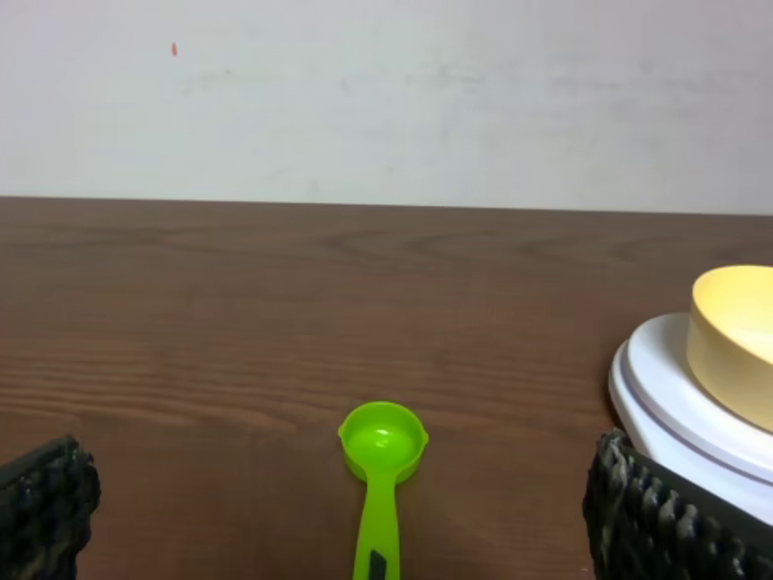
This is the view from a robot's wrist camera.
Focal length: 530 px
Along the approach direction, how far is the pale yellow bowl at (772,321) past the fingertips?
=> 8.2 in
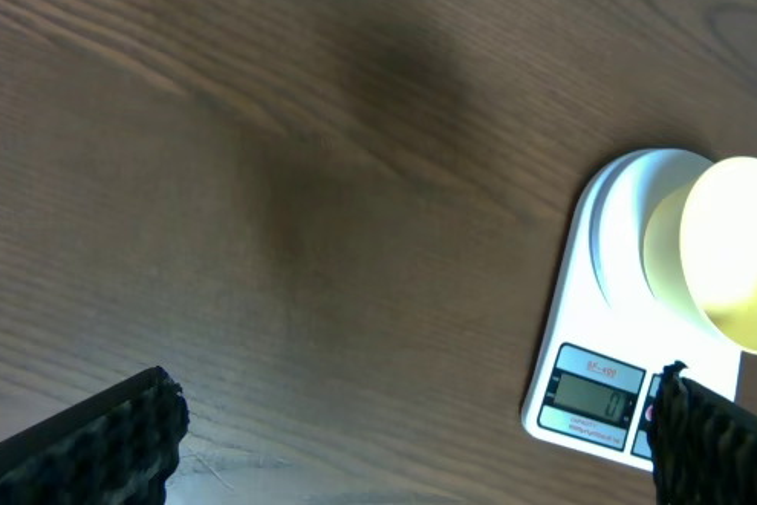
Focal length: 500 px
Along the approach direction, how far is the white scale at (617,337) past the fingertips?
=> 7.6 in
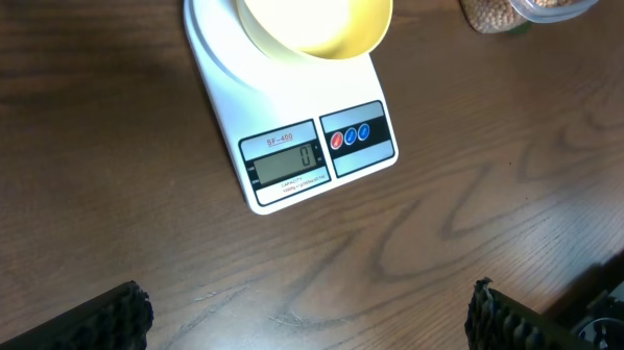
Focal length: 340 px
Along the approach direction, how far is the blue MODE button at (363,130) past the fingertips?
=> 9.0 in
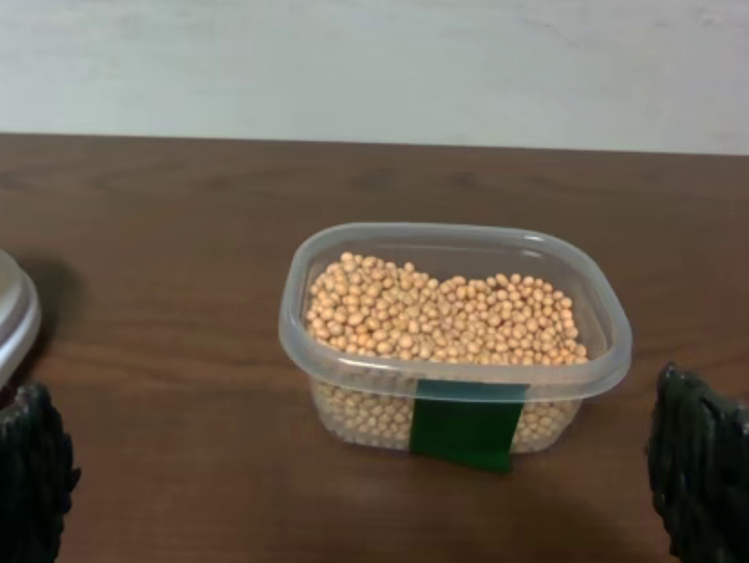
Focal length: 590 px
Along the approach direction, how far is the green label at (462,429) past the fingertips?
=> 5.4 in
